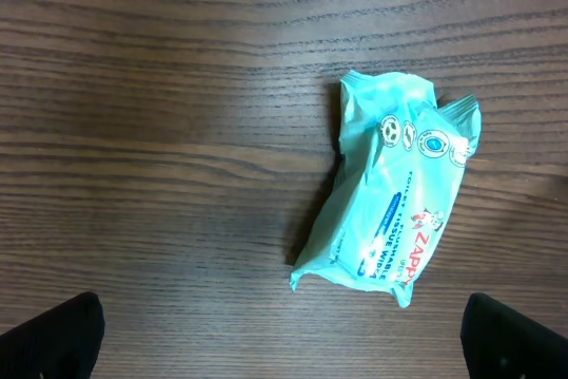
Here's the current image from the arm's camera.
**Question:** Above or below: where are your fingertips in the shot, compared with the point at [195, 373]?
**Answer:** Above.

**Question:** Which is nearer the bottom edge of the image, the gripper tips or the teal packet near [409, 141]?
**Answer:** The gripper tips.

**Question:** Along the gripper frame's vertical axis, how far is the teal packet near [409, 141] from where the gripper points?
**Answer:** 2.3 cm up.

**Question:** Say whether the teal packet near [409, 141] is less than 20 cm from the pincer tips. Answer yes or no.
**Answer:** Yes.

